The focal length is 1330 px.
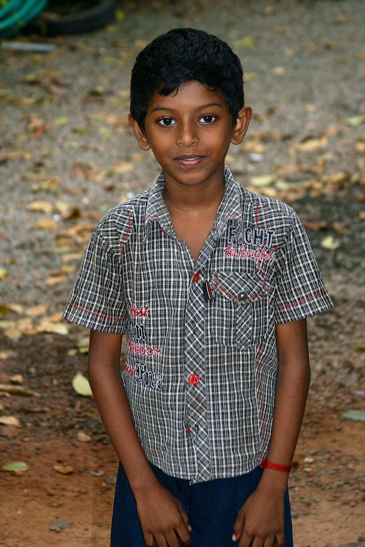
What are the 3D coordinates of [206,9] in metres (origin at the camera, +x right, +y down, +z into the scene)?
(0.35, -3.96, 19.95)

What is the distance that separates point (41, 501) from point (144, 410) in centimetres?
223

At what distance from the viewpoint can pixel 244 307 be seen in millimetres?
3248

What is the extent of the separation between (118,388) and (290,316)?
0.47 meters

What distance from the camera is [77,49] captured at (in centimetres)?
1703

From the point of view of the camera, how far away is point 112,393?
3.32m

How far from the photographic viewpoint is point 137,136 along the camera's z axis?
11.5ft

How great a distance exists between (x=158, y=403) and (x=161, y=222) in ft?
1.45

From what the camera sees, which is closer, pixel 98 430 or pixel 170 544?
pixel 170 544

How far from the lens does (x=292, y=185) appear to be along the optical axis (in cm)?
1055

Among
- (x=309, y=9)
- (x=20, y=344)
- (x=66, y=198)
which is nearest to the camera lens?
(x=20, y=344)

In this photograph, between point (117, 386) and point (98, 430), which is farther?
point (98, 430)

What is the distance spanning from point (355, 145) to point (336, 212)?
2211mm

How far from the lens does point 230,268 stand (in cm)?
322

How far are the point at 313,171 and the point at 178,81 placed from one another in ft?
26.2

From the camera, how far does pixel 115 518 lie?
11.2 feet

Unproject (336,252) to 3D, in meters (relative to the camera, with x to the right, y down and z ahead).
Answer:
(1.02, -0.14, 8.89)

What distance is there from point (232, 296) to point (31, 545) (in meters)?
2.13

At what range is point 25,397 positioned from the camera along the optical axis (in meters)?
6.70

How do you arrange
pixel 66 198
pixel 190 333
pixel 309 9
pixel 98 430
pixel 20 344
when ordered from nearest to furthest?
pixel 190 333 < pixel 98 430 < pixel 20 344 < pixel 66 198 < pixel 309 9

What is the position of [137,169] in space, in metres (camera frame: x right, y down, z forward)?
(-0.39, -0.91, 11.58)

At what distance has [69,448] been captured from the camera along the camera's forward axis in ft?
19.9

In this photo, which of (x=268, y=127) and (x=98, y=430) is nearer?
(x=98, y=430)
